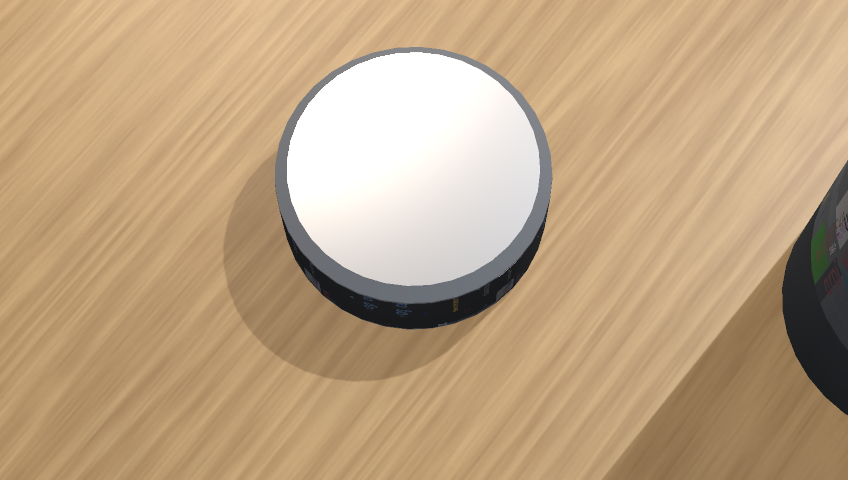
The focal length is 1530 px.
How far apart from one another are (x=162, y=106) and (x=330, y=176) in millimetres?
80

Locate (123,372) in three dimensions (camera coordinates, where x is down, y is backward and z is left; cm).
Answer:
(4.1, -48.0, 9.4)

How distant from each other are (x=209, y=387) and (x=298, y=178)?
72 millimetres

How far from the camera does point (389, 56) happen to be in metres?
0.478

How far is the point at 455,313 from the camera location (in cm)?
47.0

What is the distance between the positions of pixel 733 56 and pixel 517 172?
0.332 ft

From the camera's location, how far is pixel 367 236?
45.8 centimetres

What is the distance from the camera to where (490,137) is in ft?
1.537

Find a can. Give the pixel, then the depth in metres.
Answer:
(413, 187), 0.463 metres

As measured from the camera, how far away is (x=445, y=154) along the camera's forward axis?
18.37 inches

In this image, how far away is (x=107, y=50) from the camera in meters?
0.519

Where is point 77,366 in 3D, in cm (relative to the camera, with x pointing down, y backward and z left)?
(4.0, -48.0, 10.9)

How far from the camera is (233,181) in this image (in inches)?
19.76

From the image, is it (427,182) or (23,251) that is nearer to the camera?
(427,182)

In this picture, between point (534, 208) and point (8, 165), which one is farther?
point (8, 165)

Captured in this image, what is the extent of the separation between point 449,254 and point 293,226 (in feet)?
0.157

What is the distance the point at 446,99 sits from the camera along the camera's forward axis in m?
0.473
